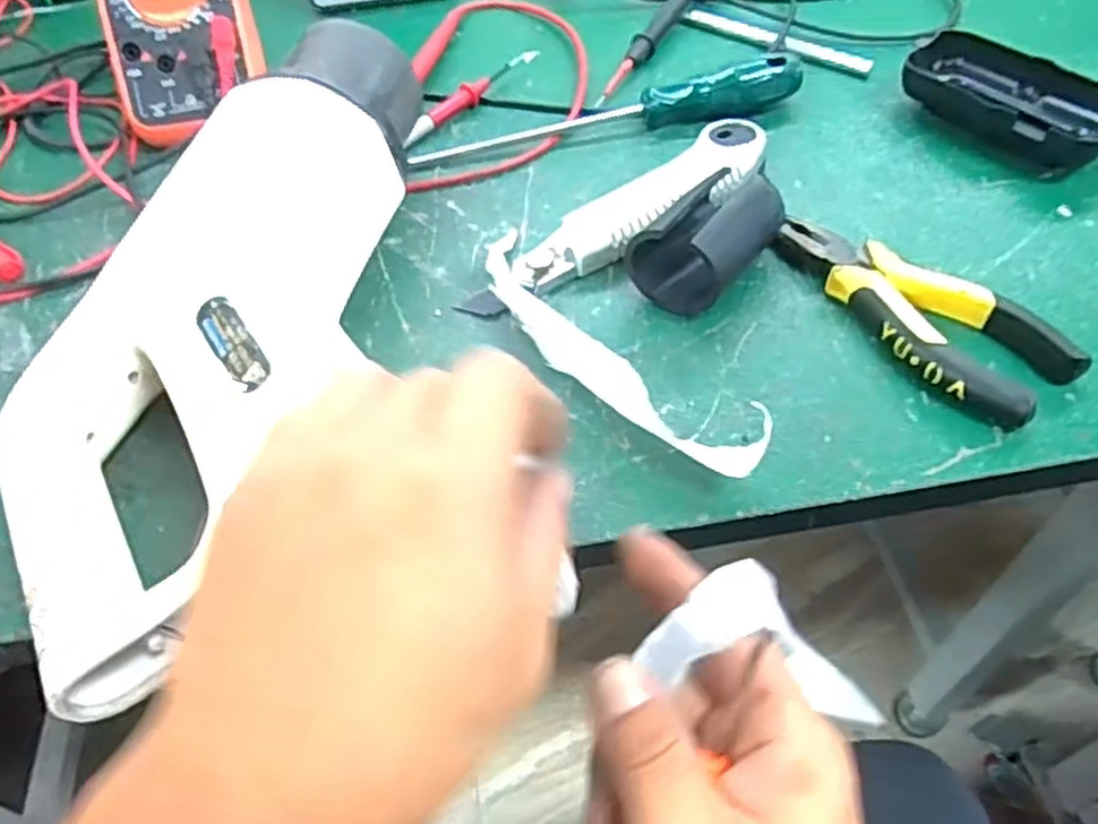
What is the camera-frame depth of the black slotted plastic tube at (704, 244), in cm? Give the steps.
Edge pixels: (642, 295), (776, 187)
Actual span across the line of sight ≈ 7.5 cm
Apparent span = sqrt((776 - 642)^2 + (295 - 187)^2) = 172 px
Focal length ≈ 820 px
Depth = focal length * actual span / apparent span = 820 * 7.5 / 172 = 35.8 cm
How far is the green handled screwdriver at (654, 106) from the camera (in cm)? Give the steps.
Edge pixels: (410, 168), (802, 71)
Actual span across the line of sight ≈ 21.5 cm
Apparent span = sqrt((802 - 410)^2 + (168 - 71)^2) = 404 px
Depth = focal length * actual span / apparent span = 820 * 21.5 / 404 = 43.6 cm
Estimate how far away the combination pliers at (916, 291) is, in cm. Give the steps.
Edge pixels: (788, 219), (1056, 385)
Actual span across the line of sight ≈ 13.2 cm
Apparent span = sqrt((1056 - 788)^2 + (385 - 219)^2) = 315 px
Depth = focal length * actual span / apparent span = 820 * 13.2 / 315 = 34.4 cm
